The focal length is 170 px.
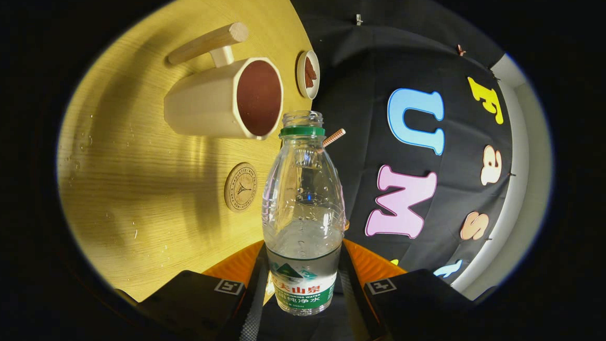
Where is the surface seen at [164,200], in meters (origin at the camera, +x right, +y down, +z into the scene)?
(-0.148, 0.036, 0.134)

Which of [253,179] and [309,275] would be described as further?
[253,179]

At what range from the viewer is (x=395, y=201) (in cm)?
63.0

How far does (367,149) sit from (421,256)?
0.694 metres

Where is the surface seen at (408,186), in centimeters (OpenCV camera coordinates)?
(44.2, 7.4, 61.3)

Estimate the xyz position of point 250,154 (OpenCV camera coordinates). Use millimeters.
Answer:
(-94, -32, 293)

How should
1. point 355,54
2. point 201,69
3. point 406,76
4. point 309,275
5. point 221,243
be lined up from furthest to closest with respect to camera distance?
1. point 355,54
2. point 406,76
3. point 221,243
4. point 201,69
5. point 309,275

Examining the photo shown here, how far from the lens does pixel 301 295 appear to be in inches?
3.93

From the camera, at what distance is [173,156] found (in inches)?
5.85

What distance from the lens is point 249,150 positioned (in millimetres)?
291

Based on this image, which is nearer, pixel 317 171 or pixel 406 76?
pixel 317 171

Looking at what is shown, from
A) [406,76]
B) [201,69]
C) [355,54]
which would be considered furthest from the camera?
[355,54]

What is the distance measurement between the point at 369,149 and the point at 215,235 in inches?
24.70

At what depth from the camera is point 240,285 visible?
0.064 meters

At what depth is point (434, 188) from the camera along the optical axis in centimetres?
58.3

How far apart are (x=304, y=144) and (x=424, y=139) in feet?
2.350

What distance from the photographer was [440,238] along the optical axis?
578mm

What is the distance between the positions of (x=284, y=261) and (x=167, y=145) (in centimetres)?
17.3

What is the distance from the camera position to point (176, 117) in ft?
0.394

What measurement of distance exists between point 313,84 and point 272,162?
402mm

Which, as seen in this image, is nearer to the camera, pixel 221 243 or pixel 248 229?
pixel 221 243

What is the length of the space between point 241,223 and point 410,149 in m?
0.677

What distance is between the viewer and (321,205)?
0.101m
